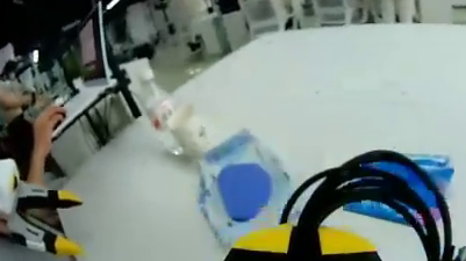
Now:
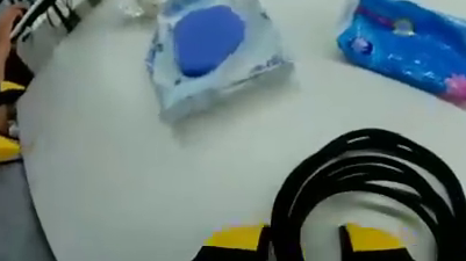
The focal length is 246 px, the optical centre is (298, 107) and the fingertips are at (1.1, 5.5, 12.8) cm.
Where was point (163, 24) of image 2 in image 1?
[206, 171]
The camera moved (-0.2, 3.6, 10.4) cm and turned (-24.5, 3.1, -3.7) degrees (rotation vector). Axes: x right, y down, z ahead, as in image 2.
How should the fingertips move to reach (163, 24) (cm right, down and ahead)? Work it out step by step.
In image 1: (206, 171)
Lens distortion: too large to triangulate
Estimated depth ≈ 25.5 cm
Right of the camera ≈ -16.5 cm
Down from the camera ≈ -10.1 cm
From the fingertips = (right, down, depth) - fingertips = (-16.5, -10.1, 25.5) - (1.1, 5.5, 12.8) = (-17.6, -15.6, 12.7) cm
Between the fingers? no
